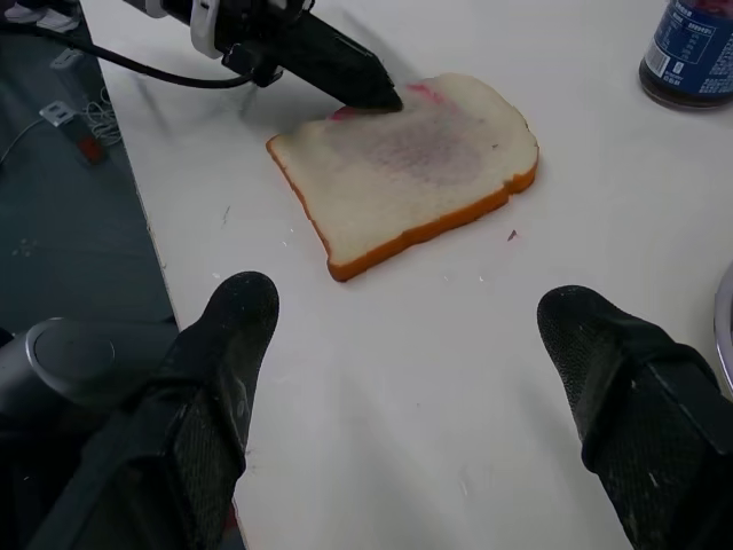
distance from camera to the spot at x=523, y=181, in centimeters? 23.3 cm.
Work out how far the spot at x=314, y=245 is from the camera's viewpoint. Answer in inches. 9.1 in.
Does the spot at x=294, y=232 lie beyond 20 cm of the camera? Yes.
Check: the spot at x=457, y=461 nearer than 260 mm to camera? Yes.
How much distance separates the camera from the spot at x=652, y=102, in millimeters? 265 mm.
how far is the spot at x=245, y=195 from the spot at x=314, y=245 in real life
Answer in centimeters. 5.7 cm.
